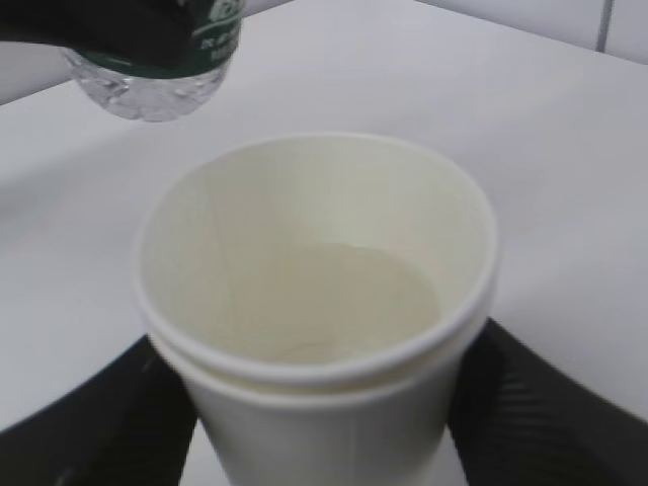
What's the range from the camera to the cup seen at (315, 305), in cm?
13.0 cm
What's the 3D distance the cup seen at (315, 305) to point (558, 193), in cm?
20.4 cm
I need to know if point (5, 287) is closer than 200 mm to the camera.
No
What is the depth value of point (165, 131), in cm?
46.2 cm
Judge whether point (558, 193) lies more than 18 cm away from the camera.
Yes
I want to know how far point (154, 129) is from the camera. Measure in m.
0.472 m
